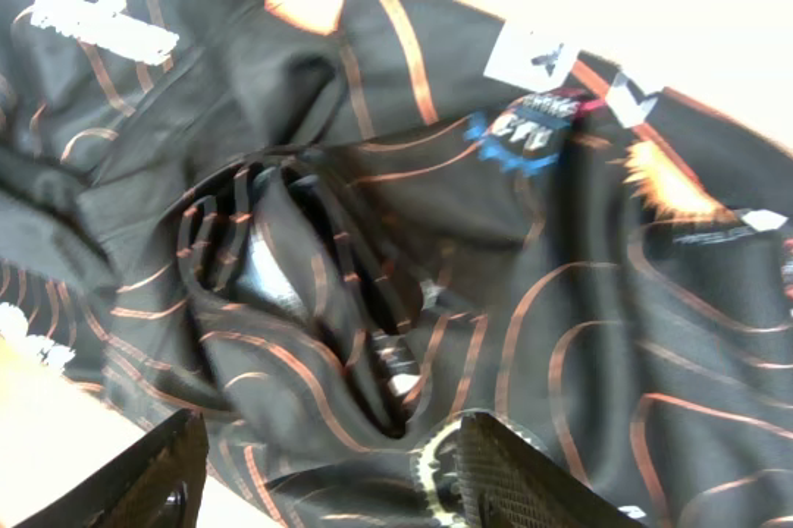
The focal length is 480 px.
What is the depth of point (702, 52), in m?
0.136
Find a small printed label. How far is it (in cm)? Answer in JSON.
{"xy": [532, 59], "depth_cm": 14.7}
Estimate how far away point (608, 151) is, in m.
0.146
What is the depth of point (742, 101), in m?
0.135
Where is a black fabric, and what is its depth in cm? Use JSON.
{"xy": [538, 280], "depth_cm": 15.2}
